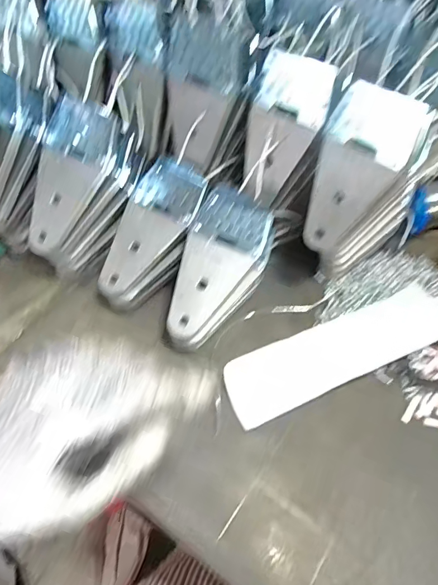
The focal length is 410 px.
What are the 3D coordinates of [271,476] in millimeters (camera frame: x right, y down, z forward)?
(41, 146, 328)

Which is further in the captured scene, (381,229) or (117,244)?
(381,229)

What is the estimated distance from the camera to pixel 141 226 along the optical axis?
401 millimetres

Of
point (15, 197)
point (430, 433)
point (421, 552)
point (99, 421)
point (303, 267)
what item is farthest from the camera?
point (303, 267)

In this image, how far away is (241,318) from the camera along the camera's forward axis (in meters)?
0.408

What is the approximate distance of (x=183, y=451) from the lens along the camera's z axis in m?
0.330

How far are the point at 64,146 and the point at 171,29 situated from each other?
137 millimetres

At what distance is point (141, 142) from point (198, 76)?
0.092 metres

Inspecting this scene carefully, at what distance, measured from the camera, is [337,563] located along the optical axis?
300 mm

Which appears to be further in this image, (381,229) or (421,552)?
(381,229)

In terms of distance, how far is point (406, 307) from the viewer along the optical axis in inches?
16.56

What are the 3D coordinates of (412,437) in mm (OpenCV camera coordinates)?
(166, 125, 357)

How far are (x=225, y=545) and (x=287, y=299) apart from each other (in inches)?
9.13

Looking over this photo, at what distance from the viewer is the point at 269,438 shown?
0.347 metres

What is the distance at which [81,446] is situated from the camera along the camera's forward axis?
7.12 inches

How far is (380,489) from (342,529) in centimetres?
4.5

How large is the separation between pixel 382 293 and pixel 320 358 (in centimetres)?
10.9

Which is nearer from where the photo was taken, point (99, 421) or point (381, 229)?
point (99, 421)

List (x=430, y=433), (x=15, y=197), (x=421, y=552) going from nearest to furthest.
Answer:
1. (x=421, y=552)
2. (x=430, y=433)
3. (x=15, y=197)

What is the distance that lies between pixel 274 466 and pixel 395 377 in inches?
5.67

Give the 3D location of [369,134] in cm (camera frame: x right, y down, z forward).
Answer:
(11.9, -12.5, 32.9)

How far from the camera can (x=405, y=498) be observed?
0.327 meters

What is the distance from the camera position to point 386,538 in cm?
31.0
